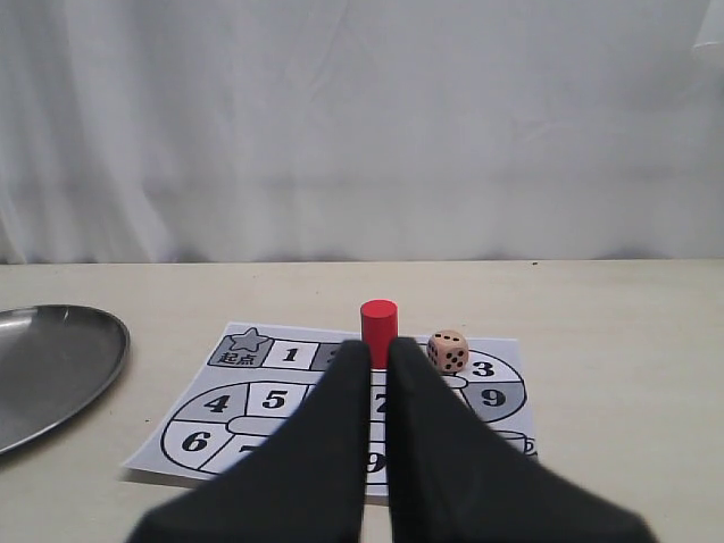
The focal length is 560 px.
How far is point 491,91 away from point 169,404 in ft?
1.550

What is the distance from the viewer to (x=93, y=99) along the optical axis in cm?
68.4

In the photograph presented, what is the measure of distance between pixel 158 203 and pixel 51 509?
0.435m

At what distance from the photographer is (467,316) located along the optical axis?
595 millimetres

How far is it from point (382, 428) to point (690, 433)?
231 millimetres

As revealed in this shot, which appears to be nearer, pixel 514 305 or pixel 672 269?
pixel 514 305

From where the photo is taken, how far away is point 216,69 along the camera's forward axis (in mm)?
655

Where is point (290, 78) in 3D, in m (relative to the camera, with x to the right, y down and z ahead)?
(-0.084, -0.227, 0.652)

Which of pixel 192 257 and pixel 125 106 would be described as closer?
pixel 125 106

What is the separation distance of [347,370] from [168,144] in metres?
0.673

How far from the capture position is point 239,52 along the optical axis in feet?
2.112

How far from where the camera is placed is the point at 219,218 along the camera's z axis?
741 millimetres

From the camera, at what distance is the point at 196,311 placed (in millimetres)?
633

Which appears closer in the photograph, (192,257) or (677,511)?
(677,511)

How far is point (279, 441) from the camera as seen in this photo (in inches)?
3.02

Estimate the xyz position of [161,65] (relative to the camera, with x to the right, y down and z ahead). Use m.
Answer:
(-0.237, -0.245, 0.658)

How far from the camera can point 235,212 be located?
73.5 cm

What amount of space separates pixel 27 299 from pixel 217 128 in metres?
0.308

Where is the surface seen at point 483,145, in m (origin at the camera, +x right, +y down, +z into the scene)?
(0.145, -0.150, 0.665)

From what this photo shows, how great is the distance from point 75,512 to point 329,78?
492mm

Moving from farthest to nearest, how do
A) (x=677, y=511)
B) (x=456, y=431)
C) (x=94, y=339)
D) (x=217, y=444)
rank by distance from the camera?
(x=94, y=339)
(x=217, y=444)
(x=677, y=511)
(x=456, y=431)

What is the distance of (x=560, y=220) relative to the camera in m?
0.698

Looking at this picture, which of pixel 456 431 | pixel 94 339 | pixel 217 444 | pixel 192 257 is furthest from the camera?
pixel 192 257
